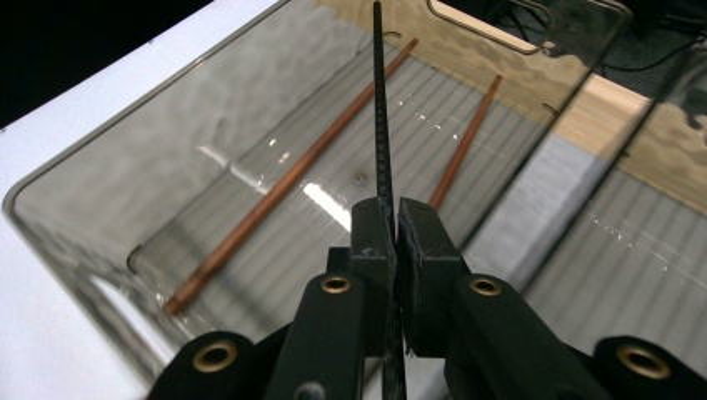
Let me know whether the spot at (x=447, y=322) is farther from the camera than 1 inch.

Yes

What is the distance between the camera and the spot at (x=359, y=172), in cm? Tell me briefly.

In this image, the depth of the spot at (x=359, y=172) is roughly 22.7 centimeters.

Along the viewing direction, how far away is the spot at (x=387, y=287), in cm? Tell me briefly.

From where the picture was taken, the spot at (x=387, y=287) is about 7.4 centimeters away.

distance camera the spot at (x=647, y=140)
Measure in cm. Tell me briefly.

The spot at (x=647, y=140) is at a depth of 20.9 centimeters.

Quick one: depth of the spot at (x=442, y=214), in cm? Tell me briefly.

In this image, the depth of the spot at (x=442, y=214) is roughly 21.2 centimeters.

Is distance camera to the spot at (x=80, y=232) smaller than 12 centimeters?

No

